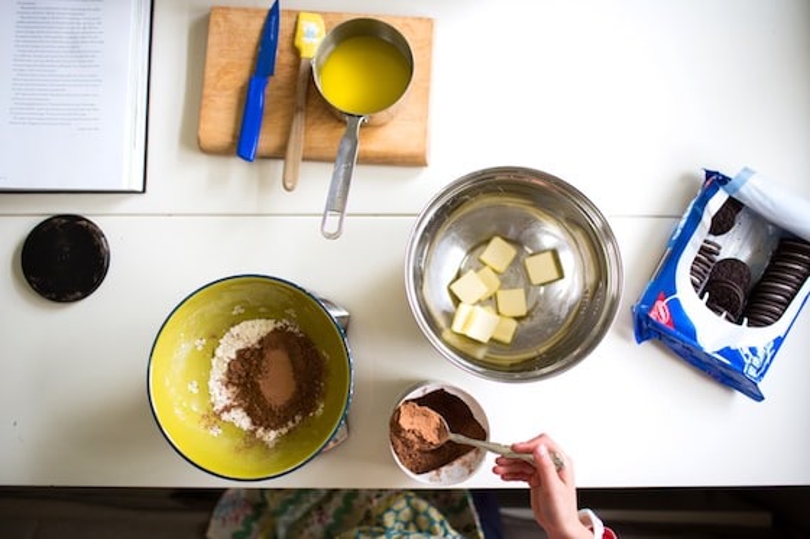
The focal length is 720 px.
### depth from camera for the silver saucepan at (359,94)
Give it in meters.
roughly 0.807 m

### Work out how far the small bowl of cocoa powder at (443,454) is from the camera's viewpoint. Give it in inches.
roughly 30.9 in

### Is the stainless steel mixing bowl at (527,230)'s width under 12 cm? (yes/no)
no

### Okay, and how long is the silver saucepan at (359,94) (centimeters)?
roughly 25.0 cm

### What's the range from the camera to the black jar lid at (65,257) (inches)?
roughly 32.4 in

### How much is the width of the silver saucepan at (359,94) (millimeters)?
roughly 98 mm

